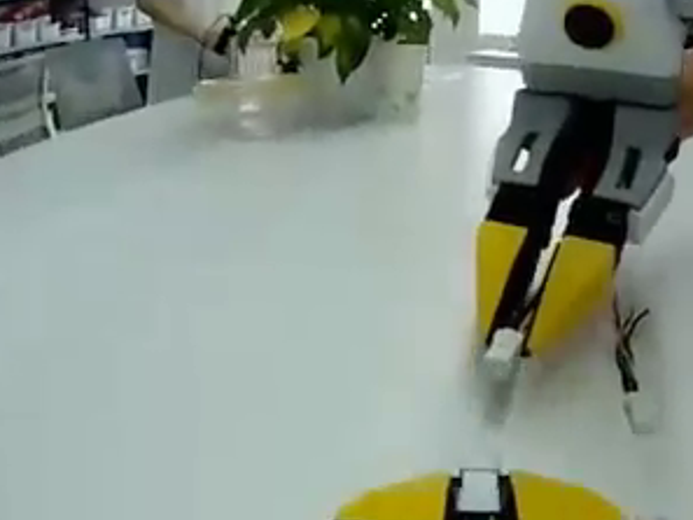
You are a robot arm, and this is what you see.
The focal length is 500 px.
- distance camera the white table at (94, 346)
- Approximately 233 millimeters.
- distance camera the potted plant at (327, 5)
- Approximately 593 millimeters.
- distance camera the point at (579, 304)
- Approximately 161 millimeters.
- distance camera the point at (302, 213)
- Approximately 378 millimeters.
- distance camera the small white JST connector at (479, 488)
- Approximately 110 millimeters.
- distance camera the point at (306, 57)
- Approximately 664 millimeters.
